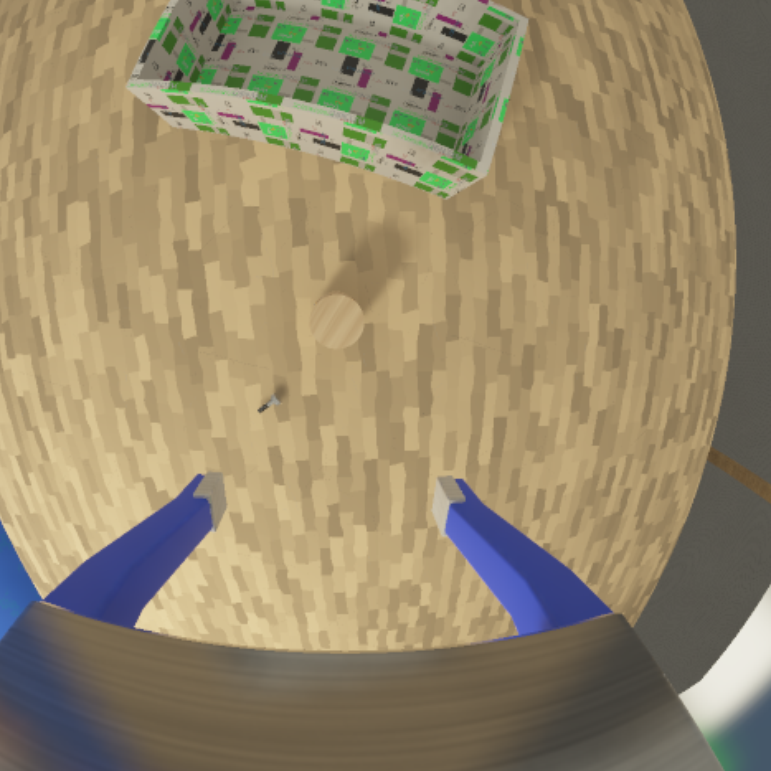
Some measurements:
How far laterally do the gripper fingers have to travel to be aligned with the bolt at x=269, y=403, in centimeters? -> left 4.8 cm
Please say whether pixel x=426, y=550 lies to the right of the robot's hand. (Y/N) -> Y
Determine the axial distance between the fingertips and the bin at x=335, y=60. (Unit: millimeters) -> 160 mm
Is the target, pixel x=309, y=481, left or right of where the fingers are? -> left
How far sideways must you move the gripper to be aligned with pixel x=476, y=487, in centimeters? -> right 12.9 cm
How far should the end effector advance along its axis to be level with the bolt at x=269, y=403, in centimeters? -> 16.2 cm
